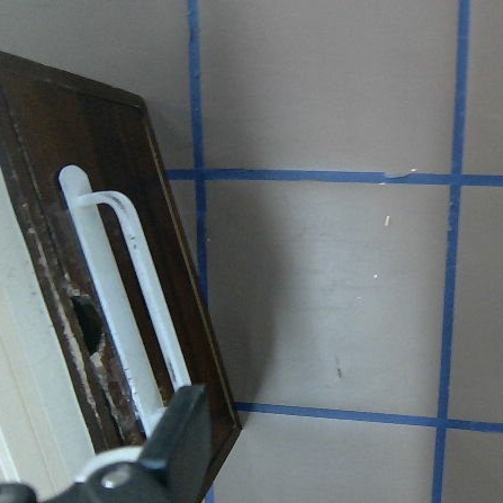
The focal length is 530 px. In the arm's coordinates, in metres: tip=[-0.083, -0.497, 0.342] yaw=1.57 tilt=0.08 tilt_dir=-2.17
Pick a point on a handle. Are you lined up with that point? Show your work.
Handle: at (82, 199)
Where the gripper would land: (372, 251)
Gap right in the picture ≈ -0.185 m
Gap up in the picture ≈ 0.055 m
Picture right, in the arm's axes = (cos(yaw), sin(yaw)) = (cos(1.57), sin(1.57)) = (0.001, 1.000)
Picture up, in the arm's axes = (-sin(yaw), cos(yaw)) = (-1.000, 0.001)
Move = gap right · picture right + gap up · picture up = -0.185 · (0.001, 1.000) + 0.055 · (-1.000, 0.001) = (-0.055, -0.185) m
Target = tip + move = (-0.083, -0.497) + (-0.055, -0.185) = (-0.138, -0.682) m
Length of the move = √((-0.055)² + (-0.185)²) = 0.193 m
Lined up (within 0.02 m)? 0.193 ≥ 0.02, so no
